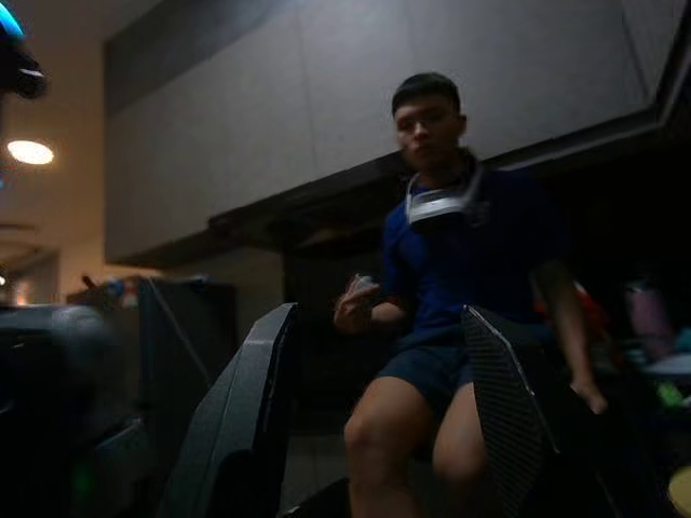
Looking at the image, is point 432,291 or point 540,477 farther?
point 432,291

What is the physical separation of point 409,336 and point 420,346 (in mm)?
44

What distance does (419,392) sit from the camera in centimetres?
87.7

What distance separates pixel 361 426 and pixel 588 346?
532 mm

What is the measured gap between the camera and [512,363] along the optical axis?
0.084 metres

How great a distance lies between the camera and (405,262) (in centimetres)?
110.3

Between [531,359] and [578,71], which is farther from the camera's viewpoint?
[578,71]

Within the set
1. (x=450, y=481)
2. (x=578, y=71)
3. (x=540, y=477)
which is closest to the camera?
(x=540, y=477)

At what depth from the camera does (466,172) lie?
1017 millimetres

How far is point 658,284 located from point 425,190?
67.6cm

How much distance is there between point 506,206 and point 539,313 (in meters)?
0.283

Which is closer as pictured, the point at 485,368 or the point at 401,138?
the point at 485,368

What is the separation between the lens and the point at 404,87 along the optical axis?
966 mm

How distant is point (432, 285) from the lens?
3.411 ft

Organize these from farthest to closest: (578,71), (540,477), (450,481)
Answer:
(578,71) > (450,481) > (540,477)

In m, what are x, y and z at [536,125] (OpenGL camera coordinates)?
(0.475, 0.315, -1.061)

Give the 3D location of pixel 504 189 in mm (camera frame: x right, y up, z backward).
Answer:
(360, 143, -962)

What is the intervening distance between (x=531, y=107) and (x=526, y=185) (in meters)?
0.249

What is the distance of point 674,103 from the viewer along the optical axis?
83.1cm

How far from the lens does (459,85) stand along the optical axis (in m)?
1.180

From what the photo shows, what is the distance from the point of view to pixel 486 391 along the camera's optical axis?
0.311ft

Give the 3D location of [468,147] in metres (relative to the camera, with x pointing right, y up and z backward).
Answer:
(0.329, 0.280, -1.138)

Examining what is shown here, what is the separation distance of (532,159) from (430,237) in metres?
0.342
